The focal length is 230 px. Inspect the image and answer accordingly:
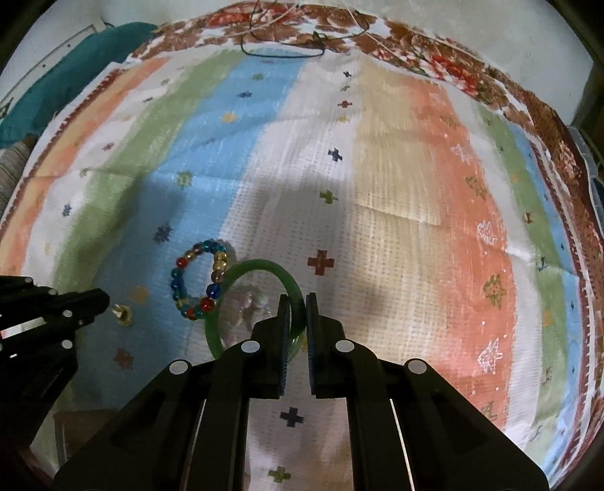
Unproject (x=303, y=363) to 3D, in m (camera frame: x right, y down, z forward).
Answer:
(0.002, 0.080, 0.145)

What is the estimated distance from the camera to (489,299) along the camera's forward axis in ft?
0.564

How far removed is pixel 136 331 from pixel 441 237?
28.4cm

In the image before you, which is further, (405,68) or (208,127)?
(405,68)

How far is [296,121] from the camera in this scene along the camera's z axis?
239 millimetres

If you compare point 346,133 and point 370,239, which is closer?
point 370,239

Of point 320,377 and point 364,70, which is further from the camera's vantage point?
point 364,70

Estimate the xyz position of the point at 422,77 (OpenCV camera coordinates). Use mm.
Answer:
(271, -379, 363)

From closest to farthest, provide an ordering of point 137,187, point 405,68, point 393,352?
point 393,352, point 137,187, point 405,68

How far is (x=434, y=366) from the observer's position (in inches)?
5.80

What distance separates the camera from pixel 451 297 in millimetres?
171

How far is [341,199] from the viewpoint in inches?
7.85

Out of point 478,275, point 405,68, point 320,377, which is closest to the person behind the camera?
point 320,377

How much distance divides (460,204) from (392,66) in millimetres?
385

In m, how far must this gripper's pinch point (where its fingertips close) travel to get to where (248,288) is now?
0.054

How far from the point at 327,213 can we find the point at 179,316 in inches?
5.73

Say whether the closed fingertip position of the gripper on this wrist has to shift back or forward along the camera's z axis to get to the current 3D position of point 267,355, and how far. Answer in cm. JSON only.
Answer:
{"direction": "back", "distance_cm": 5.4}

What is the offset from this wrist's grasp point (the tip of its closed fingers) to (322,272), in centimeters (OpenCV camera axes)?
(1.4, -1.7, 4.3)

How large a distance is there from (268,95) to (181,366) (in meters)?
0.329

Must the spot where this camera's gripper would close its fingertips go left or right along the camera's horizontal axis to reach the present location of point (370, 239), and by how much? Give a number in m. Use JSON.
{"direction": "right", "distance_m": 0.056}

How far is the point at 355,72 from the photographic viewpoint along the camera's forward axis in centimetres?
31.8

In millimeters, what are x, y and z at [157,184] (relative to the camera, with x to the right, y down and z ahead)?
(-150, -65, 203)

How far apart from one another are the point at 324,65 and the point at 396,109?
0.166 meters

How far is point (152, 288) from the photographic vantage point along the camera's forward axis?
16.3cm

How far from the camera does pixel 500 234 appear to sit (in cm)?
20.6

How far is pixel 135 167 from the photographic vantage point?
0.699 ft

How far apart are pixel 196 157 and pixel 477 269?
0.313m
